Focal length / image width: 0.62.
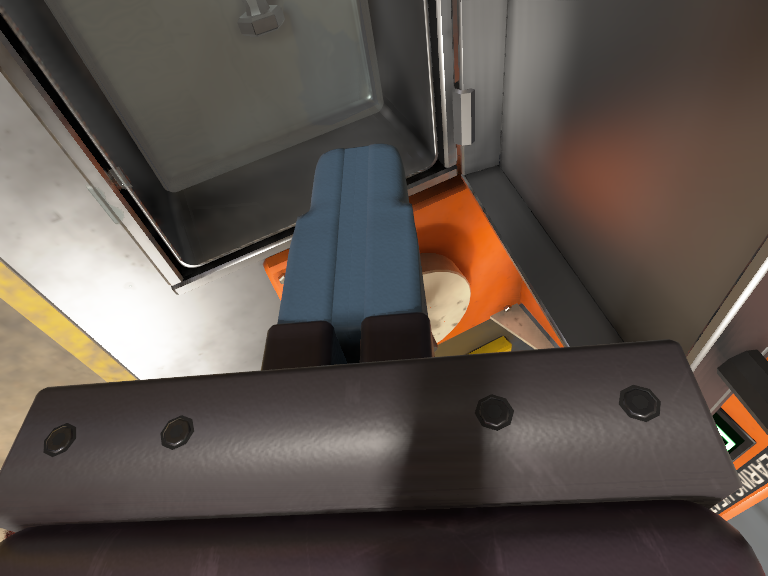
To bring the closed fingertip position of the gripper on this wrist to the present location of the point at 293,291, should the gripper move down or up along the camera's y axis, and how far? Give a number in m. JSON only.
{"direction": "down", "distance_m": 0.023}

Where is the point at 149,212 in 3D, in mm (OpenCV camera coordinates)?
(-132, -42, 273)

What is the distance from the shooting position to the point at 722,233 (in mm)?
163

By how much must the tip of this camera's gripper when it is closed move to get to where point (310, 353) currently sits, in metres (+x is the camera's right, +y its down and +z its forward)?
(-0.008, 0.033, -0.051)

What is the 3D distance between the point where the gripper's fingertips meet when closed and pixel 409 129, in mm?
247

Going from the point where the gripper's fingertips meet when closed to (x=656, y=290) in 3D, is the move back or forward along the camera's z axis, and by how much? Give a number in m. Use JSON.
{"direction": "forward", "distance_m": 0.079}

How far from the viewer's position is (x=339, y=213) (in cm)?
10.1

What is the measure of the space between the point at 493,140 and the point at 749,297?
0.738 ft

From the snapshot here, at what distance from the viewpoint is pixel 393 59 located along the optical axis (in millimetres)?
328

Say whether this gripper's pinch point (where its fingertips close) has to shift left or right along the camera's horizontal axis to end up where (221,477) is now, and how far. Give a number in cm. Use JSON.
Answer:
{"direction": "left", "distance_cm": 1.7}

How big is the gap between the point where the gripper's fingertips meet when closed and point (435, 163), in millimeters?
231

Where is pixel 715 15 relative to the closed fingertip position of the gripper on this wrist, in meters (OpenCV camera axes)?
(0.100, -0.057, 0.011)

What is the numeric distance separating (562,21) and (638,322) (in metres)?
0.142

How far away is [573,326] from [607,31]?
0.453 feet

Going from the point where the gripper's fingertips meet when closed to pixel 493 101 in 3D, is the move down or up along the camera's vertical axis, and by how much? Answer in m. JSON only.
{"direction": "up", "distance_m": 0.094}

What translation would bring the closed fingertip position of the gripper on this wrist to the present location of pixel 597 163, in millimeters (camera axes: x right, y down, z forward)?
(102, -35, 94)

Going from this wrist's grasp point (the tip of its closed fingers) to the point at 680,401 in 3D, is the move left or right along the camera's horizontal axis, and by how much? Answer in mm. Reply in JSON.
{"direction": "right", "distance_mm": 40}

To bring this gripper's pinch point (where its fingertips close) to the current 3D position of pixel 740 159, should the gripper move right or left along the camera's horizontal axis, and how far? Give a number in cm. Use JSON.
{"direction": "right", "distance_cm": 11.1}

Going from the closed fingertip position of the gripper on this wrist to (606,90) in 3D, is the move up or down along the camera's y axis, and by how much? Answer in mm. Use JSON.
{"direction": "up", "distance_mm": 59}

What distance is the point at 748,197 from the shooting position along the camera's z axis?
0.148 meters
